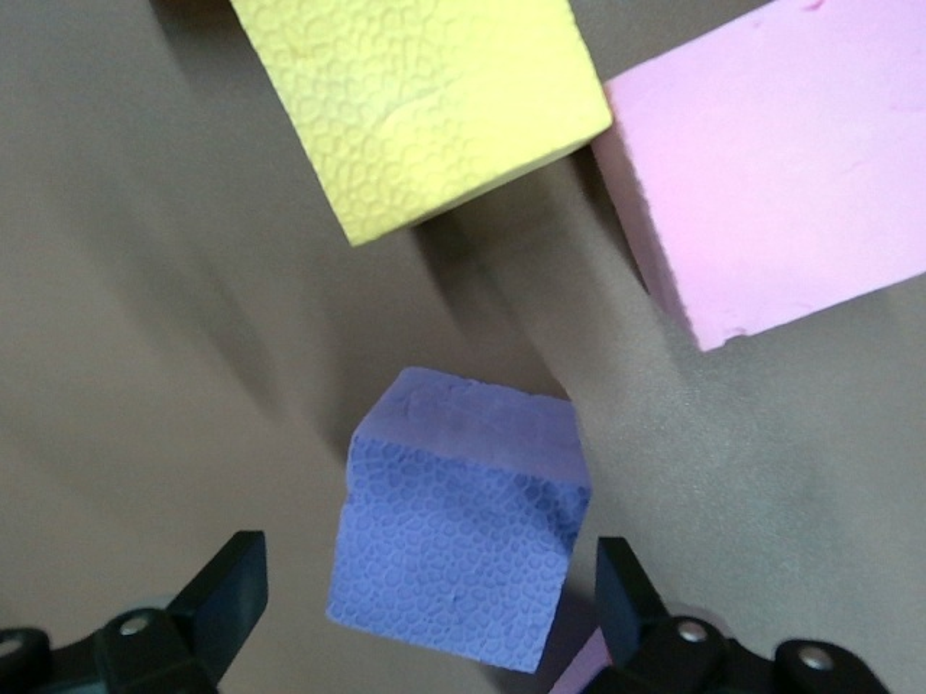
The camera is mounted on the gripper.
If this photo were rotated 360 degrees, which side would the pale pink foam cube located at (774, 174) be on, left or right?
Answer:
right
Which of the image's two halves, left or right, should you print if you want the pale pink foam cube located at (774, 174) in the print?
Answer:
right
